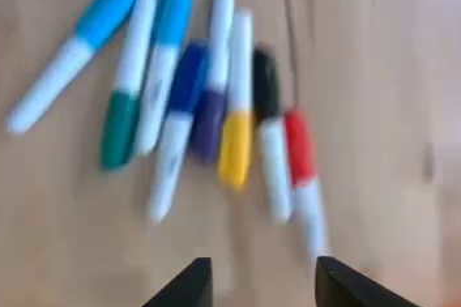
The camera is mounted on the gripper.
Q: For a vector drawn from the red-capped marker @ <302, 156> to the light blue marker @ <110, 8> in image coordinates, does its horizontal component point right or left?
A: Left
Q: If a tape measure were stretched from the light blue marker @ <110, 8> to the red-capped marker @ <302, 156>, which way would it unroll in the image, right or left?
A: Right
